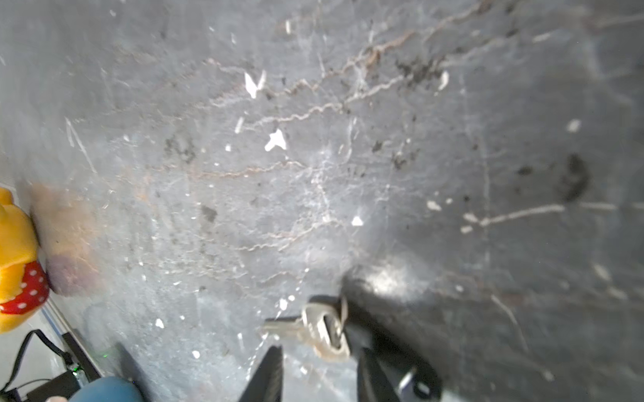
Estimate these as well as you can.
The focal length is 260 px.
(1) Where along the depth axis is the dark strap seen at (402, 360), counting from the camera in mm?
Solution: 95
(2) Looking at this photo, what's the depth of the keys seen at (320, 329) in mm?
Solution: 113
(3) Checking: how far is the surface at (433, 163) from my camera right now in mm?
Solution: 78
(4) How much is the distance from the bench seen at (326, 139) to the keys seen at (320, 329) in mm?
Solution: 76
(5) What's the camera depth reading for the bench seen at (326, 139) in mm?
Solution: 96
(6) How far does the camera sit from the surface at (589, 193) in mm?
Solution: 61
